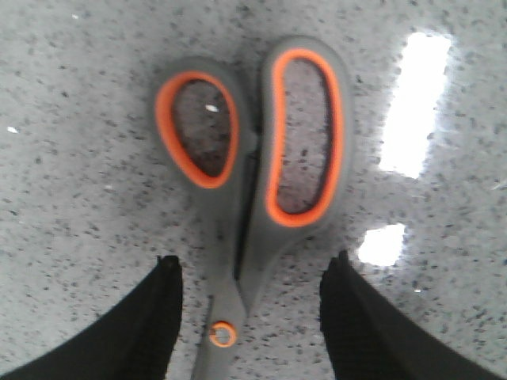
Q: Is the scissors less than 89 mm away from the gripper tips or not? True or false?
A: true
